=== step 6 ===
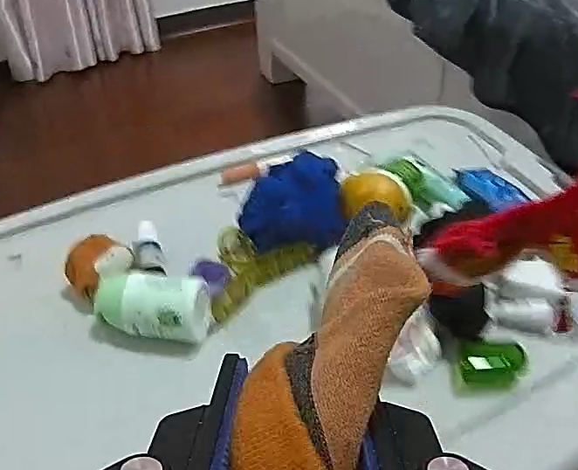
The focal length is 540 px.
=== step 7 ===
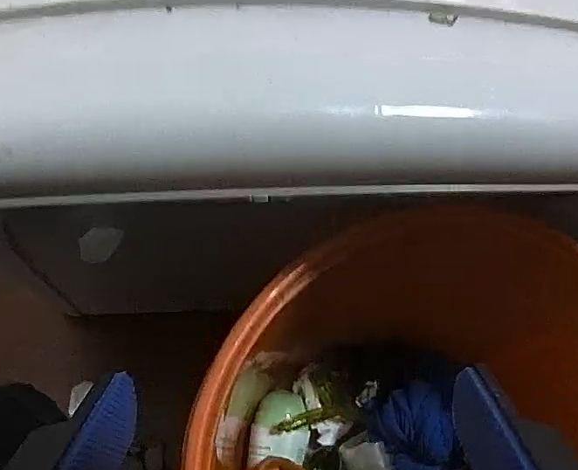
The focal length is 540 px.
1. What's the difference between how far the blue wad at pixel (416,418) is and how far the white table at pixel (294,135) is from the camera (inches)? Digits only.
7.9
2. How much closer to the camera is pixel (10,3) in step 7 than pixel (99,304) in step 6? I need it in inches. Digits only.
8.7
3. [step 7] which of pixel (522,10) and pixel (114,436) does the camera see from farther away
pixel (522,10)
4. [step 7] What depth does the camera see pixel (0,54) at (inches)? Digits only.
6.4
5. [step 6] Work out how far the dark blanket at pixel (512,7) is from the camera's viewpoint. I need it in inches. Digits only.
22.5
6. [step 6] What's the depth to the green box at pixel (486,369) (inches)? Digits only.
13.3
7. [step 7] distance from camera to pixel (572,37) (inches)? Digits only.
7.8
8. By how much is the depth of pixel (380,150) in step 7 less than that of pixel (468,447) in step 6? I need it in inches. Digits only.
5.8
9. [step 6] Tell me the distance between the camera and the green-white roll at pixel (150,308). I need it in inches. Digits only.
15.0
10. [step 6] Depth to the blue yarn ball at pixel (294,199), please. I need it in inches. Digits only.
17.1
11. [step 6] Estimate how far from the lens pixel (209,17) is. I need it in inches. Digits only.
82.8
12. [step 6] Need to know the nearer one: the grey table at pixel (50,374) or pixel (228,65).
grey table at pixel (50,374)
